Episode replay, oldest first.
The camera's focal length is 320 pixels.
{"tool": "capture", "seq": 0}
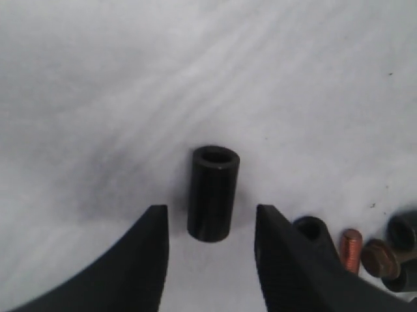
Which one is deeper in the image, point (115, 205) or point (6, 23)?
point (115, 205)

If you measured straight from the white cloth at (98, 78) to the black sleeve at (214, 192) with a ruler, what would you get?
around 0.054 m

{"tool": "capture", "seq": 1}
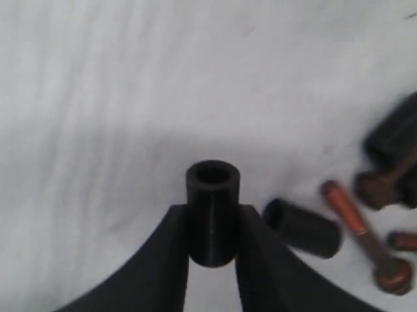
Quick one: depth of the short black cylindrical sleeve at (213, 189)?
around 0.100 m

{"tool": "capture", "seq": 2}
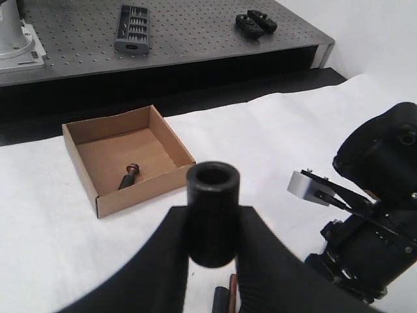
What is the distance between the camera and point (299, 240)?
around 0.465 m

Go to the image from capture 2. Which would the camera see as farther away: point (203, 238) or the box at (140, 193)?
the box at (140, 193)

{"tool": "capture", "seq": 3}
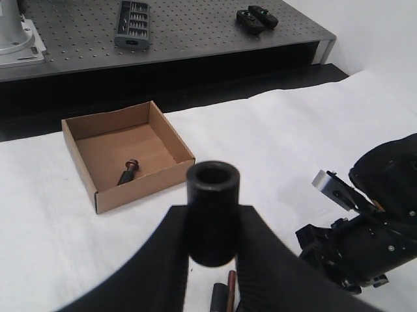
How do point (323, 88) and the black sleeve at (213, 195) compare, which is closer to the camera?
the black sleeve at (213, 195)

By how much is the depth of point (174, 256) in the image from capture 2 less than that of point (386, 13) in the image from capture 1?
0.059 m

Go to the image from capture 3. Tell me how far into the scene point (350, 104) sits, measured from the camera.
around 0.747 m

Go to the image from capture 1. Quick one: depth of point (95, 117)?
around 0.118 m

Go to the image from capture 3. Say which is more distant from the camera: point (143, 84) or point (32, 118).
point (143, 84)

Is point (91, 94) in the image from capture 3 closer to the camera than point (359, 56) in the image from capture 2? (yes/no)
yes

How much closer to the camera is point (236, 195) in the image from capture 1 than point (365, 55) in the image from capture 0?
0.020 m

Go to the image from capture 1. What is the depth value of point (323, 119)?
around 0.145 m

